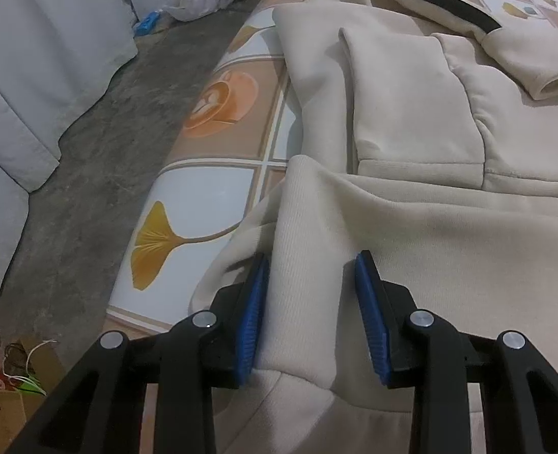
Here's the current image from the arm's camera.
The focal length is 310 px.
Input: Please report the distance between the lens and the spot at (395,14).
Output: 0.186 m
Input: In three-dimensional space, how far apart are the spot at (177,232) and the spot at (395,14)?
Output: 0.218 m
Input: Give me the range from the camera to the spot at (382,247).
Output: 0.120 m
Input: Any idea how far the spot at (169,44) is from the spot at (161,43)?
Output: 0.064 m
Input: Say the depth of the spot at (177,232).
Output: 0.158 m
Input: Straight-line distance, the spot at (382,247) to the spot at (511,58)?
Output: 0.167 m
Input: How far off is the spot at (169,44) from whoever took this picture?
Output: 1.142 m
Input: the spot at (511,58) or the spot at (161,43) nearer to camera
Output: The spot at (511,58)
